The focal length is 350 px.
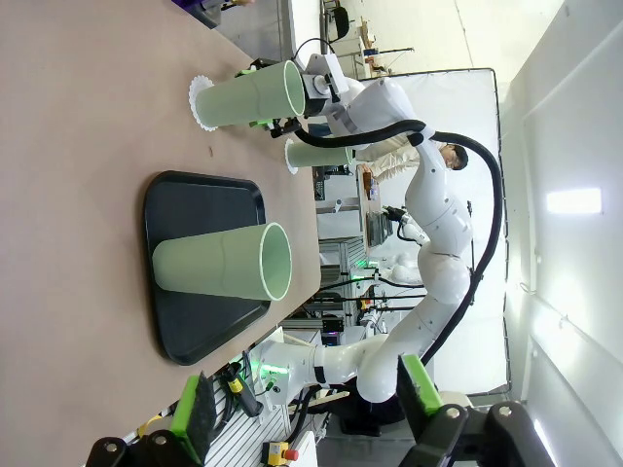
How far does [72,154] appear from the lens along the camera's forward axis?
0.290 meters

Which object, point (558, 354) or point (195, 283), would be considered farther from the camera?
point (558, 354)

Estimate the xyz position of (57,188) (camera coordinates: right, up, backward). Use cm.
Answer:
(-23.6, 5.0, -27.5)

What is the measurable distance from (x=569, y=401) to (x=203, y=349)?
3509 mm

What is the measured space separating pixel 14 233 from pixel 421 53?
4.150m

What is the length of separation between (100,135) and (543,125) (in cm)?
382.6

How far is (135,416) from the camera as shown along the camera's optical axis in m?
0.351

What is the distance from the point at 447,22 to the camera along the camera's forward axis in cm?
325.7

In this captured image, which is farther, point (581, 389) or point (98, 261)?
point (581, 389)

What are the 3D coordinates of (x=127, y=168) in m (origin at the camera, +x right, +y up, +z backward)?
(-0.211, 0.085, -0.373)

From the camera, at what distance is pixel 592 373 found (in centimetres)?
211.8

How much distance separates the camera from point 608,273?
6.632ft

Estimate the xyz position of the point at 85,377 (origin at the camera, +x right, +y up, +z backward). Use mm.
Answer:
(-224, -139, -290)

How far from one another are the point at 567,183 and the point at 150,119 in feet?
11.210

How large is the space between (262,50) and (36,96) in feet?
8.638

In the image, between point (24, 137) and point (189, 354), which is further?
point (189, 354)

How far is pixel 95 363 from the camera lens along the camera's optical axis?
308 mm

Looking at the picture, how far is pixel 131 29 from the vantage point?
1.164 feet

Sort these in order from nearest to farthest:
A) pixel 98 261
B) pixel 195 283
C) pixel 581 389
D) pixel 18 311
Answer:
pixel 18 311 → pixel 98 261 → pixel 195 283 → pixel 581 389

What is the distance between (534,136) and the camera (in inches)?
121.95

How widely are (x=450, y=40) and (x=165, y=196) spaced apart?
4.022 m

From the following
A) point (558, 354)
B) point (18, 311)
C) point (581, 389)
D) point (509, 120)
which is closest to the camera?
point (18, 311)

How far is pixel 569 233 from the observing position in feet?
8.550
